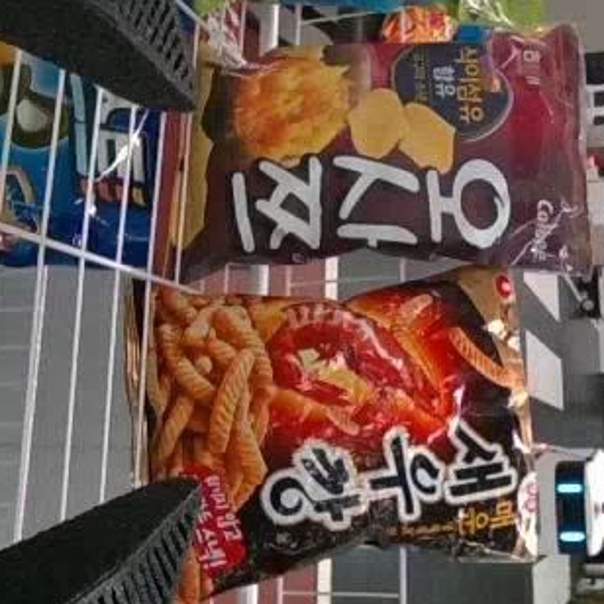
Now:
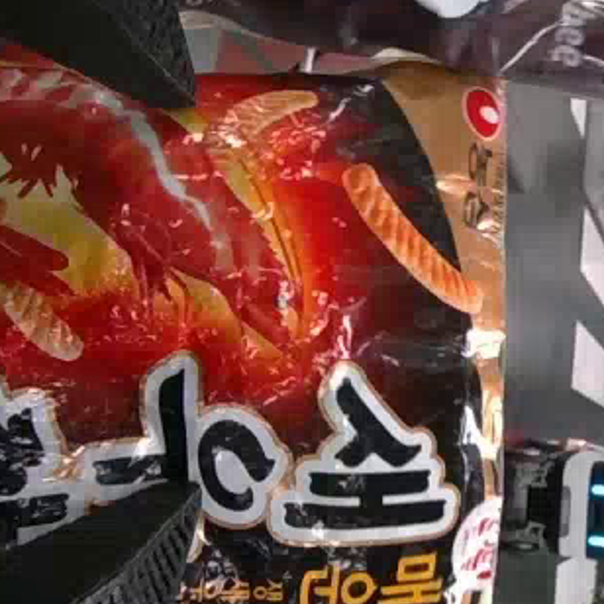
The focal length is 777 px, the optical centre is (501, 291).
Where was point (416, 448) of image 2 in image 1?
[494, 452]
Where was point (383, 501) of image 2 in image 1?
[486, 478]
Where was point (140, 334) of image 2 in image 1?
[379, 419]
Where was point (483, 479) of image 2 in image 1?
[525, 463]
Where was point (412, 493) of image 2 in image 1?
[497, 473]
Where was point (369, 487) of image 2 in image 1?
[479, 472]
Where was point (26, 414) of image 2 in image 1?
[340, 460]
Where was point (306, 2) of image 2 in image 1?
[418, 249]
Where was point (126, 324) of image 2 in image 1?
[374, 416]
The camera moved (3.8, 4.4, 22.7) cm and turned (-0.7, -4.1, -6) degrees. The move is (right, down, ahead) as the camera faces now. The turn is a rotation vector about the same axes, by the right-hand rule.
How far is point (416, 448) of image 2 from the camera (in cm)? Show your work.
Same point in image 1: (494, 452)
Lens distortion: small
Without the rotation = (494, 452) rotated by (0.7, 4.1, 6) degrees = (533, 444)
Shift in x = 533 - 416 = 117 px
Pixels from centre = 533 - 501 = 32 px
Depth = (focal length · move right - pixels from centre · move ahead) / shift = (777 · 3.8 - 32 · 22.7) / 117 = (2952.6 - 726.4) / 117 = 2226.2 / 117 = 19.0 cm
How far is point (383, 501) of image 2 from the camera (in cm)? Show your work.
Same point in image 1: (486, 478)
Lens distortion: small
Without the rotation = (486, 478) rotated by (0.7, 4.1, 6) degrees = (523, 468)
Shift in x = 523 - 383 = 140 px
Pixels from centre = 523 - 501 = 22 px
Depth = (focal length · move right - pixels from centre · move ahead) / shift = (777 · 3.8 - 22 · 22.7) / 140 = (2952.6 - 499.4) / 140 = 2453.2 / 140 = 17.5 cm
